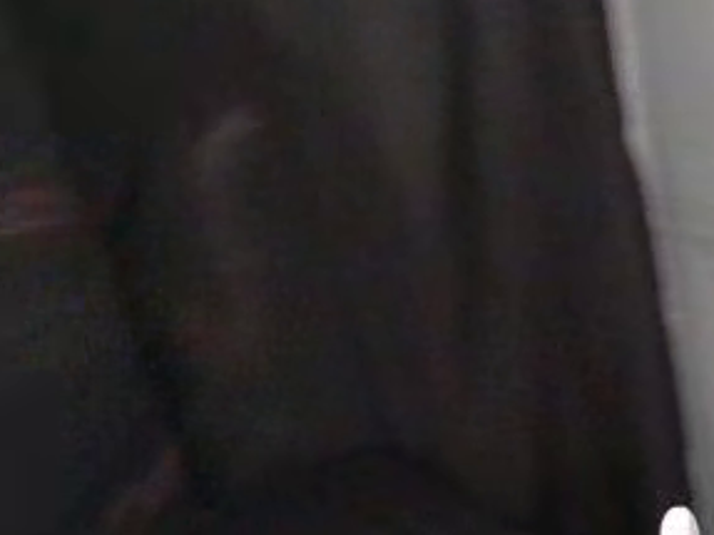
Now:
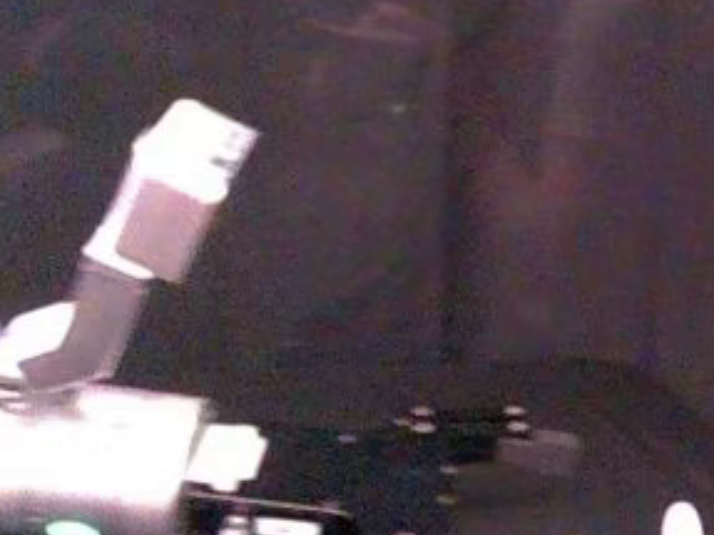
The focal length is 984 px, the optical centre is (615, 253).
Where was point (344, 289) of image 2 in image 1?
[79, 483]
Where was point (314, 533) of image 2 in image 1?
out of view
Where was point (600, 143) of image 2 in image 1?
[277, 270]
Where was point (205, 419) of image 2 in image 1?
out of view
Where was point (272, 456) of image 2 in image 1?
out of view
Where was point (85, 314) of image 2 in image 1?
out of view
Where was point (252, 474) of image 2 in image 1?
out of view
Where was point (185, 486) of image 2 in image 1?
out of view
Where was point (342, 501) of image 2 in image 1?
out of view
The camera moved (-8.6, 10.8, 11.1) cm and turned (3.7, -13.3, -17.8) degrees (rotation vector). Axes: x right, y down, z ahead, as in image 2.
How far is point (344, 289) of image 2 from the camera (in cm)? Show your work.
Match in image 1: (79, 483)
Lens distortion: small
With the camera's turn undone = (79, 483) rotated by (-3.7, 13.3, 17.8) degrees = (291, 397)
Shift in y = 397 - 289 = 108 px
Pixels from centre = 397 - 253 = 144 px
Depth = (focal length * move down - pixels from centre * move ahead) / shift = (984 * 10.8 - 144 * 11.1) / 108 = (10627.2 - 1598.4) / 108 = 9028.8 / 108 = 83.6 cm
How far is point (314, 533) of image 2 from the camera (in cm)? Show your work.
Match in image 1: out of view, so can't triangulate
Depth by eye: about 37.5 cm
